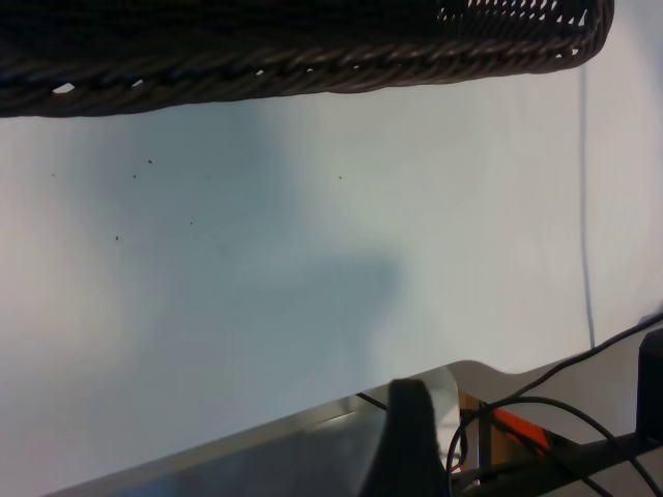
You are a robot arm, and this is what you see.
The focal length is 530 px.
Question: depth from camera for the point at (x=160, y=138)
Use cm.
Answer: Approx. 28.3 centimeters

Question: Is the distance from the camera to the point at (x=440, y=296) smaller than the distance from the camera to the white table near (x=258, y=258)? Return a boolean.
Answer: False

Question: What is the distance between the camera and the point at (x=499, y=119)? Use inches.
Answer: Approx. 15.3 inches

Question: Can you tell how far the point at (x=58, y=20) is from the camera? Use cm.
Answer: Approx. 24.9 centimeters

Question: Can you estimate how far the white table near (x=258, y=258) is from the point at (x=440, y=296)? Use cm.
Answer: Approx. 14.5 centimeters

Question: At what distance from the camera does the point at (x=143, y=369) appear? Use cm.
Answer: Approx. 30.0 centimeters

